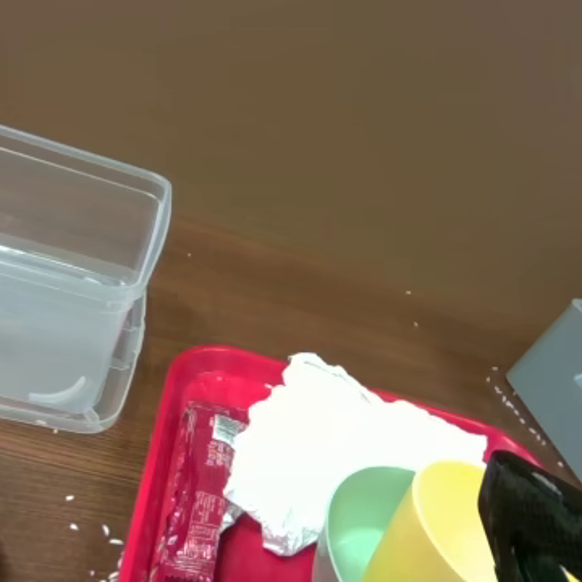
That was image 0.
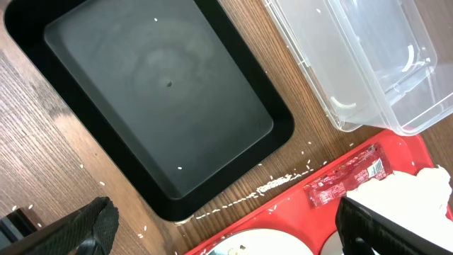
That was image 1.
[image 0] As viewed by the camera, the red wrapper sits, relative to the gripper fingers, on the left.
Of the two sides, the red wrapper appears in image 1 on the right.
